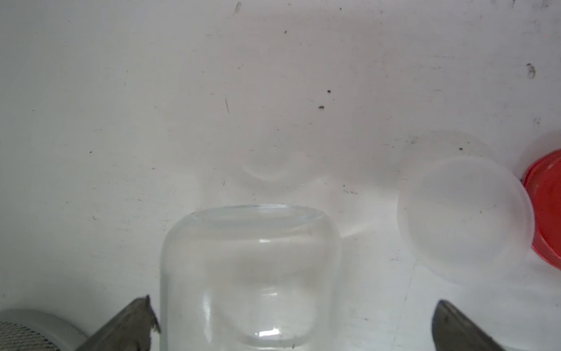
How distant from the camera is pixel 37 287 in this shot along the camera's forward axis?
20.6cm

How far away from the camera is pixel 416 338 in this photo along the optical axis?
0.545 ft

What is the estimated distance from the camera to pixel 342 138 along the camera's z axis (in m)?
0.173

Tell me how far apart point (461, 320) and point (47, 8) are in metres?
0.304

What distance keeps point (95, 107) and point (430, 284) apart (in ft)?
0.817

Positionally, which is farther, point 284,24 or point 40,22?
point 40,22

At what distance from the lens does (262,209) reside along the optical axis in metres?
0.180

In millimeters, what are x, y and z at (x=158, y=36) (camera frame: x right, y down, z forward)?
(-86, -92, 193)

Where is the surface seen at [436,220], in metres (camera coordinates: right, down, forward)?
(0.094, 0.025, 0.162)

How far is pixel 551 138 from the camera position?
0.507 feet

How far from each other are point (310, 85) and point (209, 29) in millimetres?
80

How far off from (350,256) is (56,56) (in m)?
0.249

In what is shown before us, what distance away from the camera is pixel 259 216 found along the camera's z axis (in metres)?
0.179

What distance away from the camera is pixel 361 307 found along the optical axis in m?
0.171

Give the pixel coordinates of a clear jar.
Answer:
(251, 255)

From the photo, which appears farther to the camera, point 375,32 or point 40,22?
point 40,22

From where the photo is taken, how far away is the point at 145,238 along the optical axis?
19.4cm
